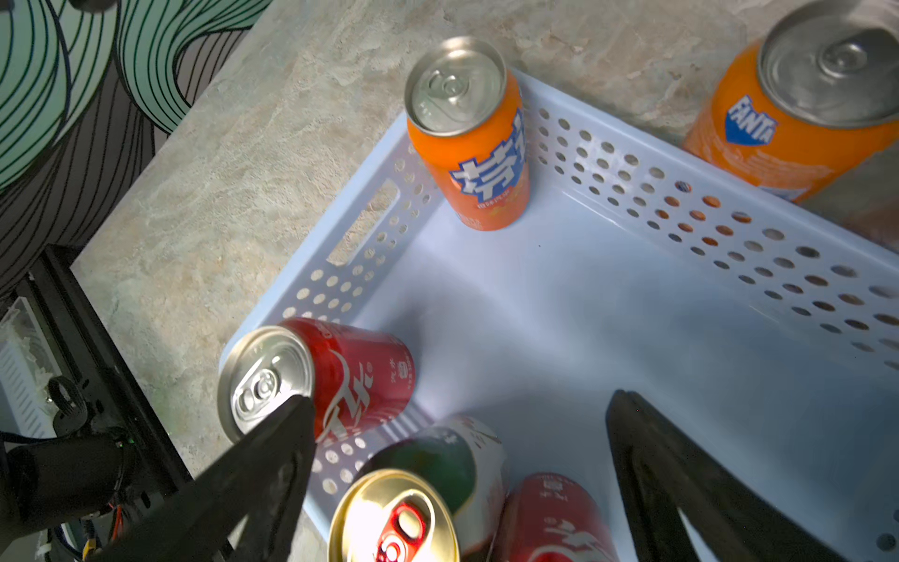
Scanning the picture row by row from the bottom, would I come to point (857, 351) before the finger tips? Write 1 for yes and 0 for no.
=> 0.
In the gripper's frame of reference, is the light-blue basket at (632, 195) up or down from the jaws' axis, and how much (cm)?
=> Move the gripper 4.2cm up.
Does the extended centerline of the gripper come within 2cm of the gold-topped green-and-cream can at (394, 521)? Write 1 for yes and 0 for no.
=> 0
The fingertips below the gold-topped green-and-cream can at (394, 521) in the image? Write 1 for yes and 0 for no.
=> 0.
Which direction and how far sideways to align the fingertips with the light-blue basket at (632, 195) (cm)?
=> Probably 11.0cm to the right.
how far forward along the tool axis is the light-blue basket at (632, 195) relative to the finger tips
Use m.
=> 0.139m along the approach axis.
